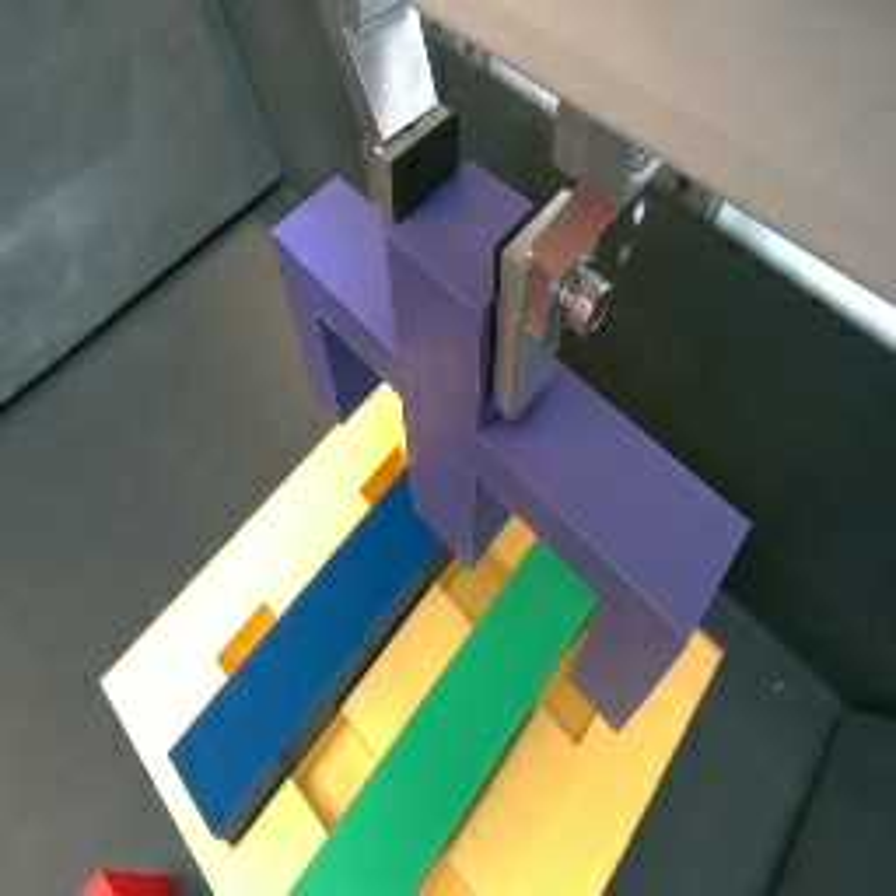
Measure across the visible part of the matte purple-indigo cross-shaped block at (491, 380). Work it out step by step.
Real size ~ 16.0 cm
Opposite edges: (328, 187), (694, 620)
Size in the image = sqrt((694 - 328)**2 + (620 - 187)**2) = 567 px
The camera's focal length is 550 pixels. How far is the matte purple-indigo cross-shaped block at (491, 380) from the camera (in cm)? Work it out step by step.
Depth = focal length * real size / size in the image = 550 * 16.0 / 567 = 15.5 cm
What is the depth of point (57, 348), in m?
0.428
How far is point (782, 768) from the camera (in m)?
0.311
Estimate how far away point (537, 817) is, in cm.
25.5
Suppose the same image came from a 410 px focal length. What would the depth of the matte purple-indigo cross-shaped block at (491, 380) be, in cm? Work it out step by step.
Depth = focal length * real size / size in the image = 410 * 16.0 / 567 = 11.6 cm
